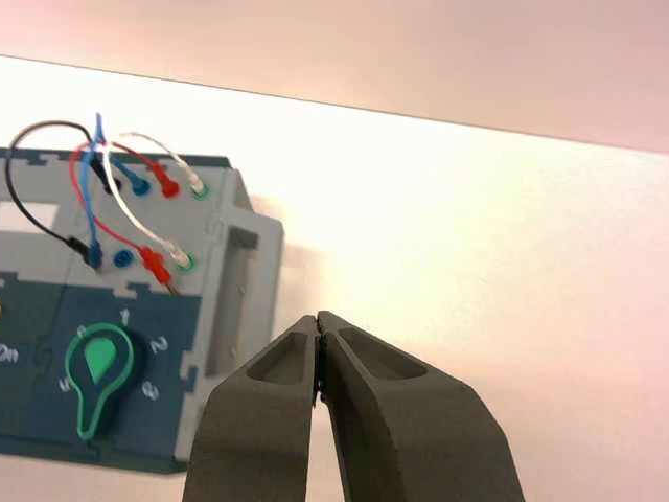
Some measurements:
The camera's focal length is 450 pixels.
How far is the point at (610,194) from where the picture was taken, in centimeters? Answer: 41.1 cm.
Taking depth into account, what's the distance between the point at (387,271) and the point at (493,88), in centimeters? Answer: 18.0 cm.
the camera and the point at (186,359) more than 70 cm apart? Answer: No.
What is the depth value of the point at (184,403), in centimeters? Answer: 26.3 cm.
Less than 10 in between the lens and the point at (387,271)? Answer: No.
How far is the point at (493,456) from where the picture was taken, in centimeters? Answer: 7.3 cm.
